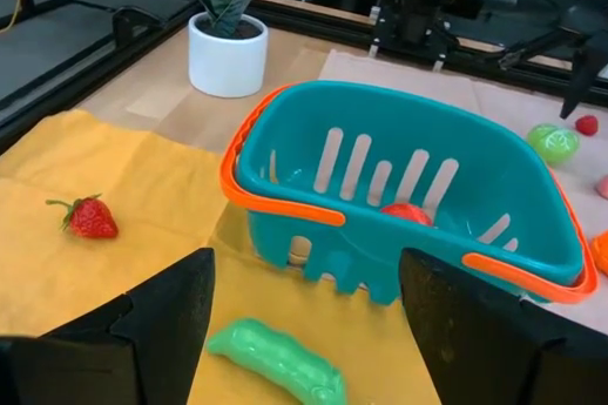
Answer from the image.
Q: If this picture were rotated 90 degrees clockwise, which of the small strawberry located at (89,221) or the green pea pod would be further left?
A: the green pea pod
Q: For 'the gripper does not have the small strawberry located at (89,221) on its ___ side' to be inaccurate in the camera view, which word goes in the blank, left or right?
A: left
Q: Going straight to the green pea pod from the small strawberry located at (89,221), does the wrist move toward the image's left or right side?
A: right
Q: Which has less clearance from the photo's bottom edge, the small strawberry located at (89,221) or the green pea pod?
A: the green pea pod
